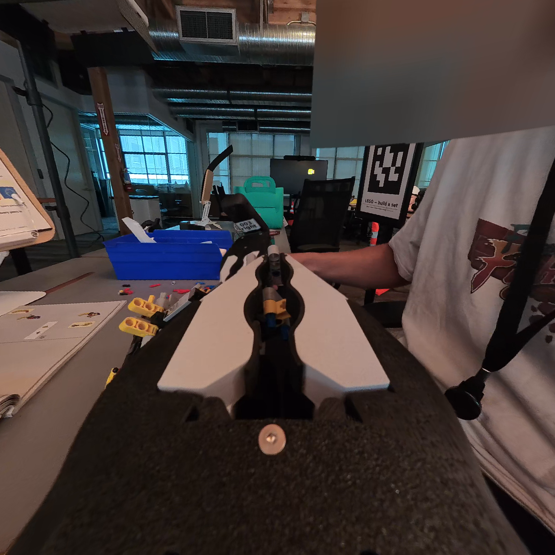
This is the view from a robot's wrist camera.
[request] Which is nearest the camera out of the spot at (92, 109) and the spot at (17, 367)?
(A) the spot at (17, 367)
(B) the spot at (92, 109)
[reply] (A) the spot at (17, 367)
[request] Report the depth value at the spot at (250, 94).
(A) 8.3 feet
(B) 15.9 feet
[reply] (B) 15.9 feet
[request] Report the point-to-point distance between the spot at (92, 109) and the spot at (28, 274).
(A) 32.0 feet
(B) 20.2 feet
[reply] (B) 20.2 feet
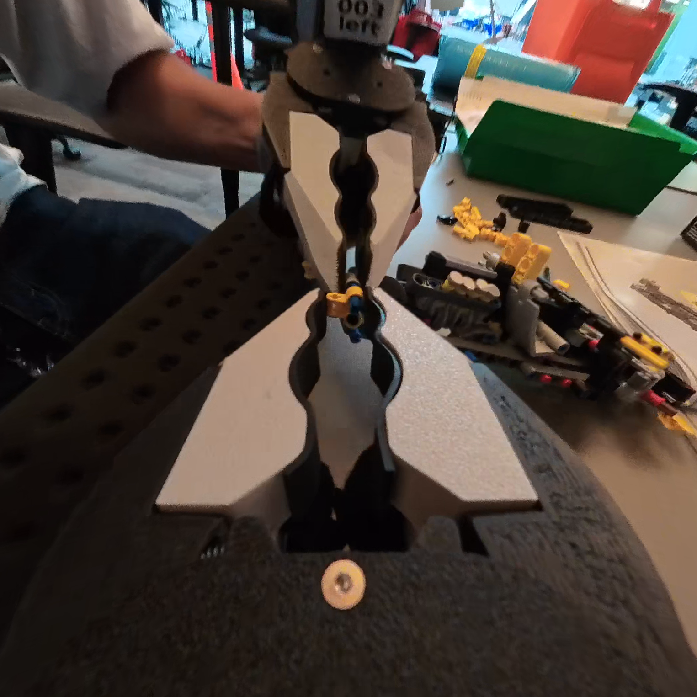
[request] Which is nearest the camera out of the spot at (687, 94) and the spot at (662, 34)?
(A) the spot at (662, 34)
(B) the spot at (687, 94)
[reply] (A) the spot at (662, 34)
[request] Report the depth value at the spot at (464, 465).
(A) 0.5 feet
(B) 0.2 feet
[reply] (B) 0.2 feet
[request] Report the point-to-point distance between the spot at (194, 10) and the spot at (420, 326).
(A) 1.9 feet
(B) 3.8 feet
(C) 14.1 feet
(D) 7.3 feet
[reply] (C) 14.1 feet
